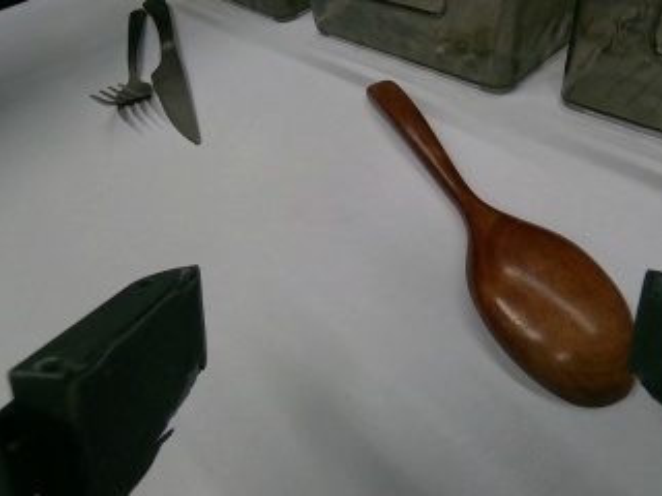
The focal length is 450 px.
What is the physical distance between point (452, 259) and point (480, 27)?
0.376 ft

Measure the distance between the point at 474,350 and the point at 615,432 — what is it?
42 millimetres

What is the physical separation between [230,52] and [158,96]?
0.057 metres

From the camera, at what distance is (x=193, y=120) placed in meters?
0.258

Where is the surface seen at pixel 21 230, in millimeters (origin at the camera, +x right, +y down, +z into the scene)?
(-147, -8, 227)

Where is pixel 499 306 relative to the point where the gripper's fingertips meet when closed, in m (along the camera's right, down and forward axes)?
(0.031, 0.011, 0.018)

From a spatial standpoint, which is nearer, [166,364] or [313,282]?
[166,364]

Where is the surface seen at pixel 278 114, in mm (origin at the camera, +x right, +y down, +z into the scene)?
(-28, -71, 243)

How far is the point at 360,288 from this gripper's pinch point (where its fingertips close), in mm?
49

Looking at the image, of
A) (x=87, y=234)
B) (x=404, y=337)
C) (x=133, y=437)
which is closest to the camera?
(x=133, y=437)

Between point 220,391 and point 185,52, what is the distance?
0.260m

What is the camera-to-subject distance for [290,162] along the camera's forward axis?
21.4 centimetres

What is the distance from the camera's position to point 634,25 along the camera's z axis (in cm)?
15.8

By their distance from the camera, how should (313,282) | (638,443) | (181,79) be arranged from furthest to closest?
(181,79) → (313,282) → (638,443)

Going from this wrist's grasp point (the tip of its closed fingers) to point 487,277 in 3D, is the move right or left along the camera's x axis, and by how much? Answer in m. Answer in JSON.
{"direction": "right", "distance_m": 0.030}

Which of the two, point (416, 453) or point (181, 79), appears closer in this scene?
point (416, 453)

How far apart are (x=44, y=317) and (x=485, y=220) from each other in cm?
17.3

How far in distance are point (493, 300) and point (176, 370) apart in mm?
93

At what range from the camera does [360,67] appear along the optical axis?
0.258 m

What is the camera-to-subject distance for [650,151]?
6.63 inches

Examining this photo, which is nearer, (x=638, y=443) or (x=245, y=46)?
(x=638, y=443)

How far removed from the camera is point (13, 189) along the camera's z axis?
25.2 cm

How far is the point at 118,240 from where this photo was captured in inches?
8.08

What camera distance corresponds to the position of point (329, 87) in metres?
0.250

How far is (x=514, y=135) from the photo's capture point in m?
0.192

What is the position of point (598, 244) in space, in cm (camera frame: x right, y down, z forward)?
(9.2, -0.1, 14.6)

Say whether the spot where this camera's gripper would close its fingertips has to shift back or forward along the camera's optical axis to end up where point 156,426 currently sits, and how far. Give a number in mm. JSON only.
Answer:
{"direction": "back", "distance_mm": 41}
